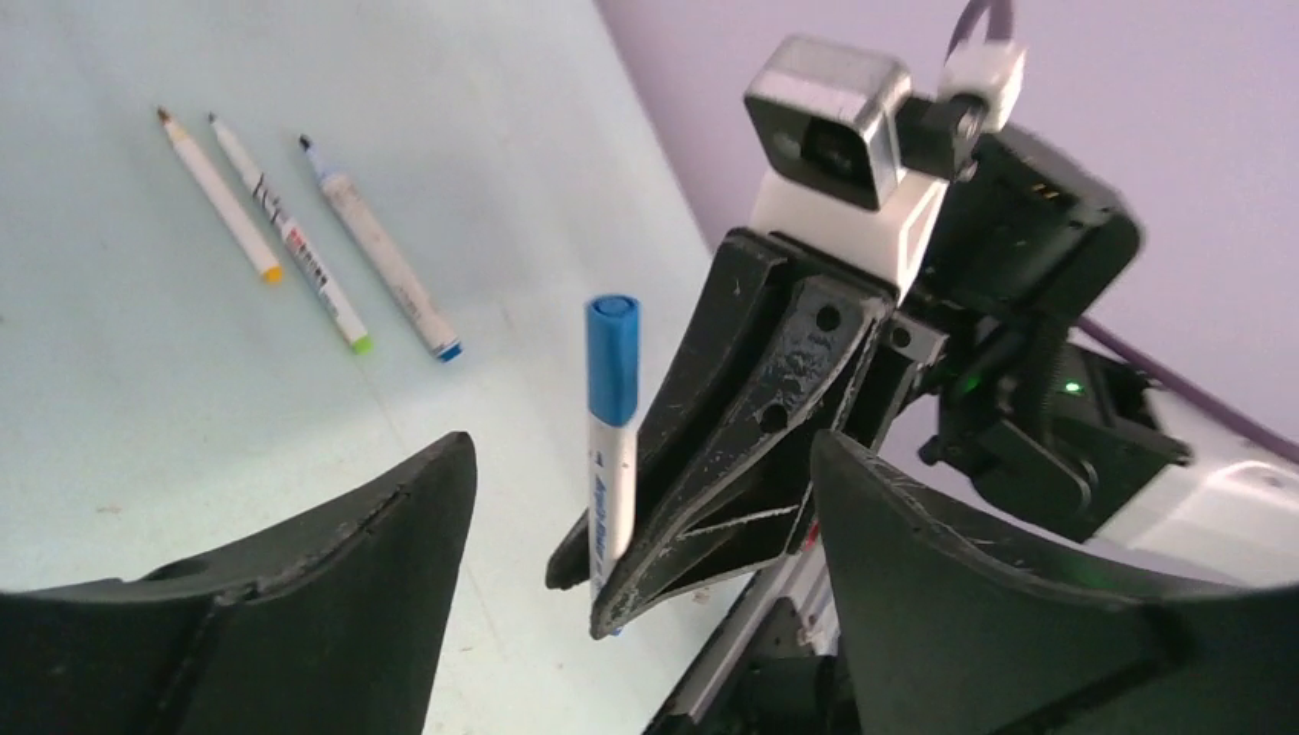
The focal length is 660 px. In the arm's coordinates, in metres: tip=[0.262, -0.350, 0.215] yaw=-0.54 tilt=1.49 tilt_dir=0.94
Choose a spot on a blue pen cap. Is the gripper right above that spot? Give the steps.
Blue pen cap: at (610, 310)
Going straight down, the gripper lands at: (251, 594)
Error right in the image ~ -0.021 m, after correcting for the viewing angle (in raw pixels, the point is right of the landing spot)
Error up in the image ~ 0.023 m
Image right, in the arm's axes = (cos(yaw), sin(yaw)) = (cos(-0.54), sin(-0.54)) = (0.858, -0.514)
Image up, in the arm's axes = (-sin(yaw), cos(yaw)) = (0.514, 0.858)
Move = error right * image right + error up * image up = -0.021 * (0.858, -0.514) + 0.023 * (0.514, 0.858) = (-0.006, 0.031) m
Target = tip + move = (0.262, -0.350) + (-0.006, 0.031) = (0.256, -0.319) m
Distance to move = sqrt((-0.006)**2 + 0.031**2) = 0.032 m
Lined up (within 0.02 m)? 0.032 >= 0.02, so no
